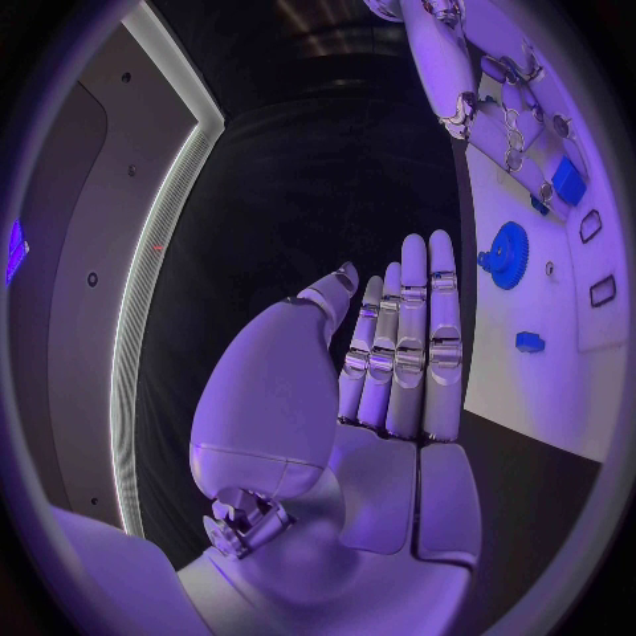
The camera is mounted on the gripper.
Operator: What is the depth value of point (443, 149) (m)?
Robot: Close to 0.593 m.
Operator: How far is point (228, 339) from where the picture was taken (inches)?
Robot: Depth: 28.4 in.
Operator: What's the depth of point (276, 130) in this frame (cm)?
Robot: 85.7 cm or so.
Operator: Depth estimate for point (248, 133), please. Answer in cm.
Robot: I'd say 92.3 cm.
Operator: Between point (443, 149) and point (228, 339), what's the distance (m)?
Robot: 1.227 m or so.
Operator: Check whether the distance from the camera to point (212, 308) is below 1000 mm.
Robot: Yes.
